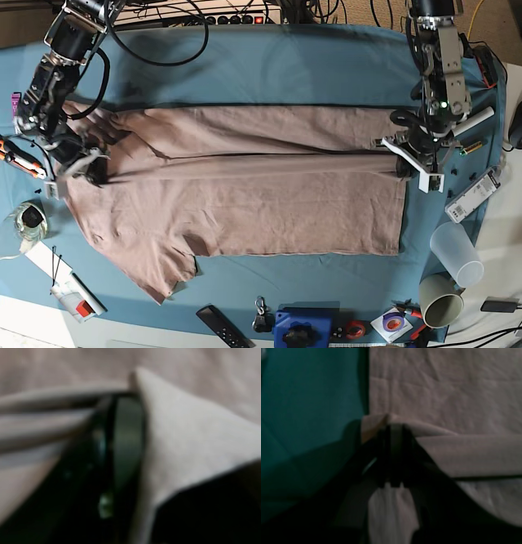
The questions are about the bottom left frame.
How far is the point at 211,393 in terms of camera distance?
5.21 inches

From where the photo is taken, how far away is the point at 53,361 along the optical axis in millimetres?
155

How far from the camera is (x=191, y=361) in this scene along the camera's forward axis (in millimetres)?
137

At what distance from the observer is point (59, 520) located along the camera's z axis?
6.8 cm

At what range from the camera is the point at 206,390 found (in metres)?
0.13

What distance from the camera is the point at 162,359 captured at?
0.14 meters

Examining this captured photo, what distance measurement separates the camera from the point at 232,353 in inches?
5.25

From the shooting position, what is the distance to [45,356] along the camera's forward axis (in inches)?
6.15

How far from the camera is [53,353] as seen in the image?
156 mm
